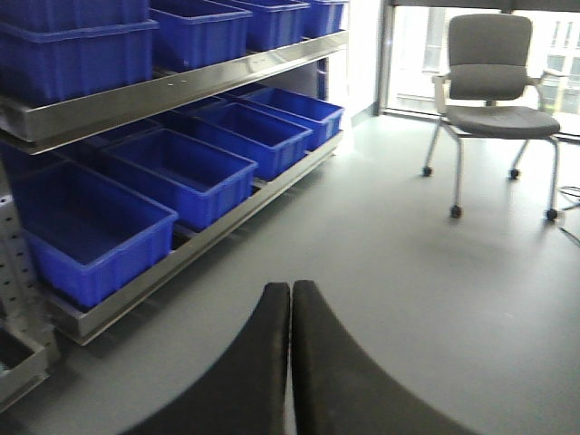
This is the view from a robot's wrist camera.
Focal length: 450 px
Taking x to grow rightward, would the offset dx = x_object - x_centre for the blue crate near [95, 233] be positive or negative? Negative
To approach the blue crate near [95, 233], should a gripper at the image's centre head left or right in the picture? Left
